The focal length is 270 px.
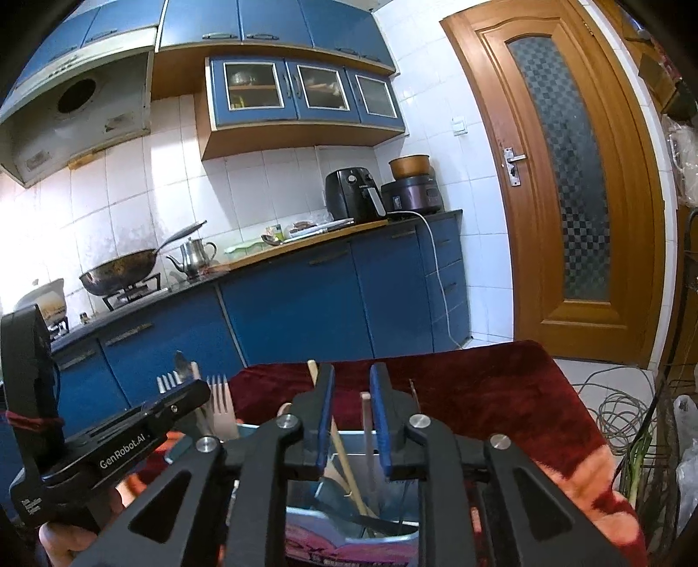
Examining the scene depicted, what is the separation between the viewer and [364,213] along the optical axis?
3.786ft

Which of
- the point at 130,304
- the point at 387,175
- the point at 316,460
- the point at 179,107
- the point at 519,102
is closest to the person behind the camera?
the point at 316,460

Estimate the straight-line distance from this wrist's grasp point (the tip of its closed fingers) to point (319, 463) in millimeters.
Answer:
64

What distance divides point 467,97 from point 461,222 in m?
0.711

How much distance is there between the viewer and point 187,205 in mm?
974

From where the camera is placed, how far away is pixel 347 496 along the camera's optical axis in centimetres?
14.8

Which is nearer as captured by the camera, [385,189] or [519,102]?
[519,102]

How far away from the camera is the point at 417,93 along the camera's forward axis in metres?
1.153

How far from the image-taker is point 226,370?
686mm

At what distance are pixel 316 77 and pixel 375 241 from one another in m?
0.894

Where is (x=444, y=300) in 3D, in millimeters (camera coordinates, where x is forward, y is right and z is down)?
(1308, 482, -11)

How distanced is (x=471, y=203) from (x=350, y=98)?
2.753 feet

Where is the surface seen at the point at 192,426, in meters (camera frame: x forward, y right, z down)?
(0.180, -0.133, 0.105)

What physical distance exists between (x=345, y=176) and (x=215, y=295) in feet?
2.574

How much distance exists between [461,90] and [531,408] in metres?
1.468

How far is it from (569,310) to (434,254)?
734mm

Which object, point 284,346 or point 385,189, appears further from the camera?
point 385,189

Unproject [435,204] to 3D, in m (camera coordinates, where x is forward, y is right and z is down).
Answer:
(1.270, 0.441, -0.509)

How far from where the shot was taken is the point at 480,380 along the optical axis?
1.045 feet

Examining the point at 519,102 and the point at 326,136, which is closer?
the point at 519,102

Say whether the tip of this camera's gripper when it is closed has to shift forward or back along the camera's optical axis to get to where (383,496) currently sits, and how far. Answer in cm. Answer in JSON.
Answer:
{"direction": "forward", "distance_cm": 3.3}

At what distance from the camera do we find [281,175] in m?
1.224

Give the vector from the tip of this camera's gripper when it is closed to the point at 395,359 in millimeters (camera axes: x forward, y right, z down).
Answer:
(299, 73, 57)

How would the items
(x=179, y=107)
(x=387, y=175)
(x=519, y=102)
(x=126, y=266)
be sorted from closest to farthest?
(x=126, y=266) → (x=519, y=102) → (x=179, y=107) → (x=387, y=175)

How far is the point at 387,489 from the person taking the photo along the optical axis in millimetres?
159

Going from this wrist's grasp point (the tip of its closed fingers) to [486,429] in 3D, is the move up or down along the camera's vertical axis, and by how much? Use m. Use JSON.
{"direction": "down", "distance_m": 0.099}

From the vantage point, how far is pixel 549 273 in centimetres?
98.2
